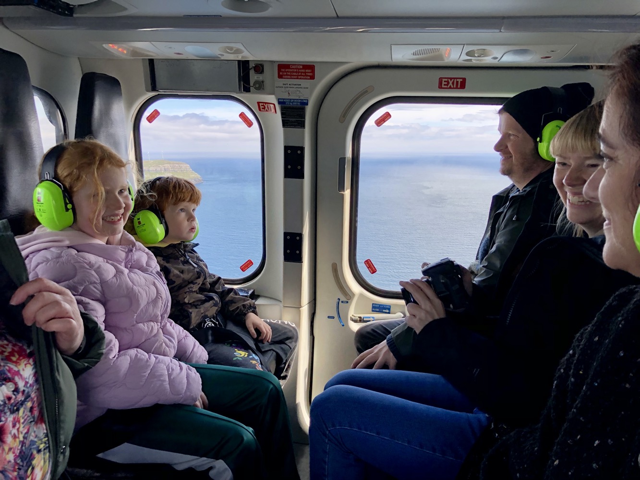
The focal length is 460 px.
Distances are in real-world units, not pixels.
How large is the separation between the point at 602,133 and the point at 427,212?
2.18 metres

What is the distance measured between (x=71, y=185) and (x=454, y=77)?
85.2 inches

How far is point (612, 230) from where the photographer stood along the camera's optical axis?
3.26ft

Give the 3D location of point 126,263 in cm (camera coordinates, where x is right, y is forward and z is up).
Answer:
(-76, 183, -9)

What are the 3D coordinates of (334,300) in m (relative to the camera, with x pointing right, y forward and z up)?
(0.10, 3.29, -0.43)

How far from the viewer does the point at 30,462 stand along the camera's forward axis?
1.25 metres

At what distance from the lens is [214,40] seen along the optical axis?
88.2 inches

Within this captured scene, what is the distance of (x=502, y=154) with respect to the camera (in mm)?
2213

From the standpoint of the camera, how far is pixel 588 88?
6.97ft

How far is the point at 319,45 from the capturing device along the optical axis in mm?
2279

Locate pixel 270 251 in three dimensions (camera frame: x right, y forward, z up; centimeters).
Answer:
(-35, 329, -8)

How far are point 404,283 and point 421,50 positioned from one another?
3.90 ft

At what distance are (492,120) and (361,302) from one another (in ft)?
4.85

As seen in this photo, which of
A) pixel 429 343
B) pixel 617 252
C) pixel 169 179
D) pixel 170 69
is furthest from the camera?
pixel 170 69

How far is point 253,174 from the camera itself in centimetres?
319

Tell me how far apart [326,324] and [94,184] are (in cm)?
201

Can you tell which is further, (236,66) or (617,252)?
(236,66)

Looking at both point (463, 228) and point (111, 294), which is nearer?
point (111, 294)

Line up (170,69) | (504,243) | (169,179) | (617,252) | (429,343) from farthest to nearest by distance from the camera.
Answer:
1. (170,69)
2. (169,179)
3. (504,243)
4. (429,343)
5. (617,252)

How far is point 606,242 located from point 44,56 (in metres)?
2.79

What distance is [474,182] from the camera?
311 centimetres

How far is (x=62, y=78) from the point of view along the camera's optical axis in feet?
8.81

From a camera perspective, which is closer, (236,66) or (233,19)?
(233,19)
